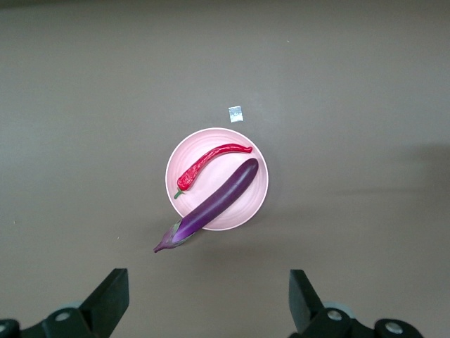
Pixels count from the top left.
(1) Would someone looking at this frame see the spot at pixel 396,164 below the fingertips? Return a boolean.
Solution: False.
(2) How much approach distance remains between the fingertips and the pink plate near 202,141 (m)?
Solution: 0.375 meters.
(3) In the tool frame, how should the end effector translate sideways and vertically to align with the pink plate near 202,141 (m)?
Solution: Left by 0.039 meters / up by 0.090 meters.
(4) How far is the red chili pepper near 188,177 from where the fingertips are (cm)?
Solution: 36.5 centimeters.
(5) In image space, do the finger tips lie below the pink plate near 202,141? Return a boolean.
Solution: True.
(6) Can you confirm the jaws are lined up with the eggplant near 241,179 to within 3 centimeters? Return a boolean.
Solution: False
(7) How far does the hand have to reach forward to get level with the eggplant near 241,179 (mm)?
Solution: 332 millimeters.
